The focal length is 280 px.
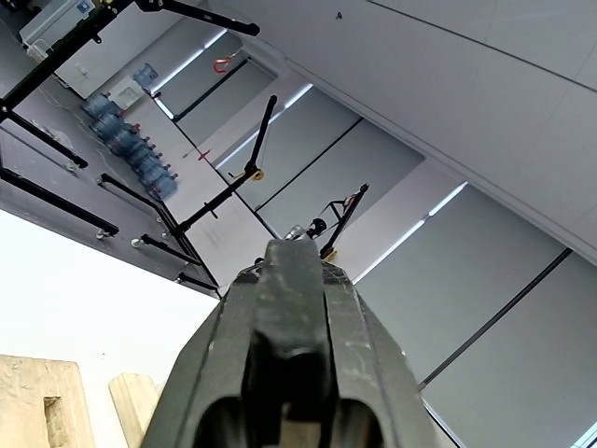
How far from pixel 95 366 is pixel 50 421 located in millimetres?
94

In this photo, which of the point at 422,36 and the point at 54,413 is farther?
the point at 422,36

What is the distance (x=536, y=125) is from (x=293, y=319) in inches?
93.84

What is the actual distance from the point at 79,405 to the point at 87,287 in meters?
0.188

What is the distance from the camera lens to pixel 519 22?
1.480m

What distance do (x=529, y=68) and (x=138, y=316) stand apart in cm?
222.7

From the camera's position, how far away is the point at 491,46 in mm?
1665

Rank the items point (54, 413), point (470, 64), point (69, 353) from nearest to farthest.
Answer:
1. point (54, 413)
2. point (69, 353)
3. point (470, 64)

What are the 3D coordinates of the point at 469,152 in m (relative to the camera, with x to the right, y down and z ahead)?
(1.379, -0.738, 2.292)

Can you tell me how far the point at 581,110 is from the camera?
4.978 feet

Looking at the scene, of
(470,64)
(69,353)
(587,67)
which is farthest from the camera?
(470,64)

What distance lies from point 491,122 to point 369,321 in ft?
8.146

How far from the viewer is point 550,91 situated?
158.1 centimetres

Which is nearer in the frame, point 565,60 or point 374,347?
point 374,347

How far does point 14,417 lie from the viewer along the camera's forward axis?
16.9 cm

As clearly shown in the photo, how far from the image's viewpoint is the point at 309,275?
71mm

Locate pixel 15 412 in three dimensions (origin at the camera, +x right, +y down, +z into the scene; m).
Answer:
(-0.178, 0.105, 0.171)

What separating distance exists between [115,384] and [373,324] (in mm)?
307

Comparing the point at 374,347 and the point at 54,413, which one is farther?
the point at 54,413

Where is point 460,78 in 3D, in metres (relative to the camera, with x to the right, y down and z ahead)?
(1.108, -1.134, 1.947)

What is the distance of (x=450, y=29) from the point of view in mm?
1781

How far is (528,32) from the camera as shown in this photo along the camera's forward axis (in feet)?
4.837

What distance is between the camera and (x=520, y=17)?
4.797 feet
